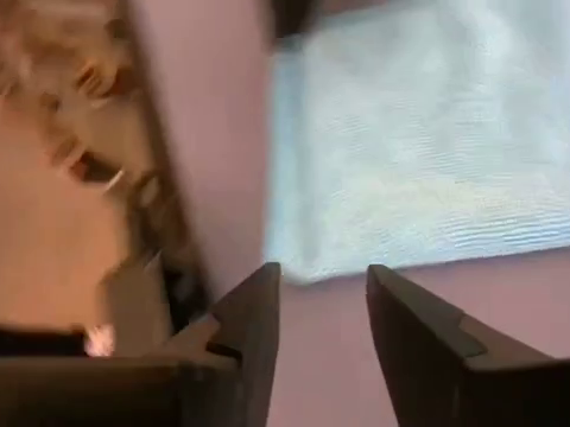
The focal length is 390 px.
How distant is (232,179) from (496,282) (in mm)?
149

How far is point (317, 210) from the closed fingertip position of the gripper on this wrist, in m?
0.099

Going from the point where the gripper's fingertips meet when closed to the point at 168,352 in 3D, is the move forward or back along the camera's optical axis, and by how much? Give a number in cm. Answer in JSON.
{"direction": "back", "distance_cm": 5.0}

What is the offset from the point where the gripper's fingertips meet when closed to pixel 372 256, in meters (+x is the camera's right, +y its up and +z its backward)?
(0.033, -0.003, -0.085)

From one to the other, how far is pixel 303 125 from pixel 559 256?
14.8 centimetres

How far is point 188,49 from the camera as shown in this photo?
266 millimetres

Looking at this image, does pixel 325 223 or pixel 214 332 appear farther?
pixel 325 223

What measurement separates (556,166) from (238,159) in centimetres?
17.0

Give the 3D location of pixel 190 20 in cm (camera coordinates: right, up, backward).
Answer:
(-6.8, 13.8, -27.5)

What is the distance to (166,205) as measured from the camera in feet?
0.749

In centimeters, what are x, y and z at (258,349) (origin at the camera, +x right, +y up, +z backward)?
(-0.5, -2.5, -7.0)

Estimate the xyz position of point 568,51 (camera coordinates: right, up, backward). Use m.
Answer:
(0.149, 0.085, -0.200)

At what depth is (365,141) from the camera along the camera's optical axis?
0.213 m

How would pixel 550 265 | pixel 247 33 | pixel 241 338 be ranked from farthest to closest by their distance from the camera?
1. pixel 247 33
2. pixel 550 265
3. pixel 241 338

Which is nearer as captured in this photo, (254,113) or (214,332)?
(214,332)

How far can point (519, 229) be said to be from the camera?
7.32 inches

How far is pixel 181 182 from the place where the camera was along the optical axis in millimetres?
231

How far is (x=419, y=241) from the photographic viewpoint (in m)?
0.192

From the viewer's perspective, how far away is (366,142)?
0.212 m

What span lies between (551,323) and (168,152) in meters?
0.227

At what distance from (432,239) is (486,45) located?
0.113 m

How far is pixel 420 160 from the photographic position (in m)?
0.206

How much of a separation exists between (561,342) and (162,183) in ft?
0.737

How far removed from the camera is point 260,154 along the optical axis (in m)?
0.225

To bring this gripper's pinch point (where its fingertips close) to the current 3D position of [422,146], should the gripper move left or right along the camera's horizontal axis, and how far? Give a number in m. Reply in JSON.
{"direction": "right", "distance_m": 0.064}

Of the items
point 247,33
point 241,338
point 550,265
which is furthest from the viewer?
point 247,33
